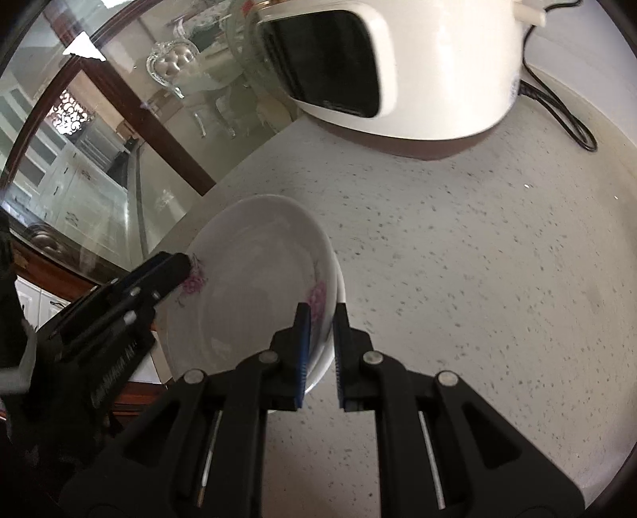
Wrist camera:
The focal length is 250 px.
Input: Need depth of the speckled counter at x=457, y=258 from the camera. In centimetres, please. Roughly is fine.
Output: 15 centimetres
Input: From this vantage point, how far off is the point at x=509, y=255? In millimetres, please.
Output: 140 millimetres
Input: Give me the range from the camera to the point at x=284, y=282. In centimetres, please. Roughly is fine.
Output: 15 centimetres
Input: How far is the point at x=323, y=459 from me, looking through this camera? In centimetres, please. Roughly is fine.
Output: 12 centimetres
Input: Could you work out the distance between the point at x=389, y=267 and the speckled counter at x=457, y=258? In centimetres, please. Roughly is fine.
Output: 5 centimetres
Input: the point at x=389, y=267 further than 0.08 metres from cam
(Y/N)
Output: Y
